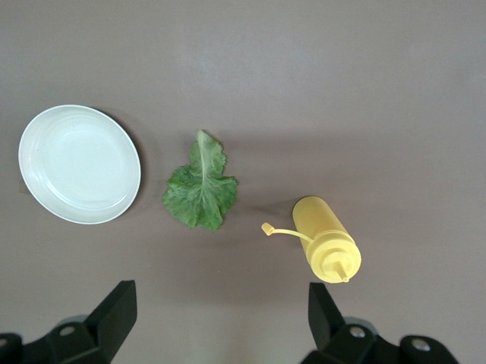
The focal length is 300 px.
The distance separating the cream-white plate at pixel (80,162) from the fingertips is 43.5 cm.
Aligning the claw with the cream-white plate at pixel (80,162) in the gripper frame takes 26.4 cm to the left and 5.6 cm up.
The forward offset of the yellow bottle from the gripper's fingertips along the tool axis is 17.9 cm.
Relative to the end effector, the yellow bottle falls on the right.
